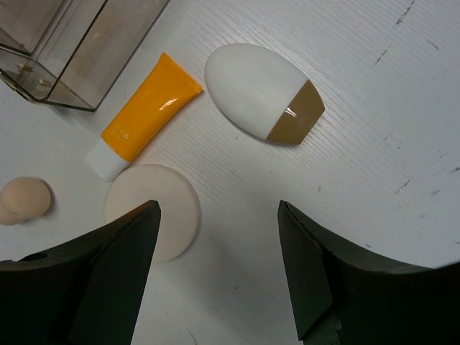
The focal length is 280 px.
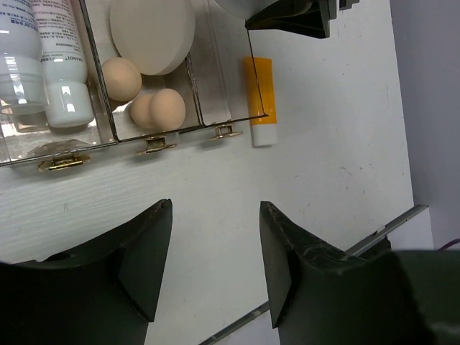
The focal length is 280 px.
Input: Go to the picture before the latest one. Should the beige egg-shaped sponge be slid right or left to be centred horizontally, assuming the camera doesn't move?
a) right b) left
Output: a)
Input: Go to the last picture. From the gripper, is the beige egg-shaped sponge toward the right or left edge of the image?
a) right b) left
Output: b)
